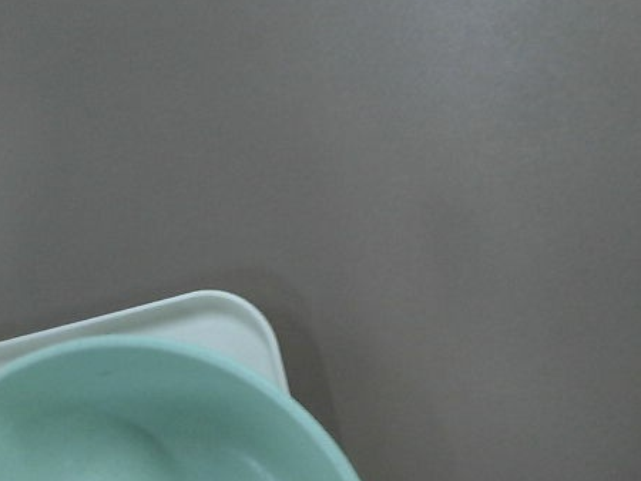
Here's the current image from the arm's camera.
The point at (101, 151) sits 13.4 inches from the camera.
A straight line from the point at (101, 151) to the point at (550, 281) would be 9.0 inches long.
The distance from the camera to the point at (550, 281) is 11.7 inches.
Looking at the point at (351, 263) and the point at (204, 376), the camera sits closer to the point at (204, 376).
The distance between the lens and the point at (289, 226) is 12.5 inches.
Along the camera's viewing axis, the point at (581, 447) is 11.2 inches out.
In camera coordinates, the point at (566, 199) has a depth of 11.8 inches.
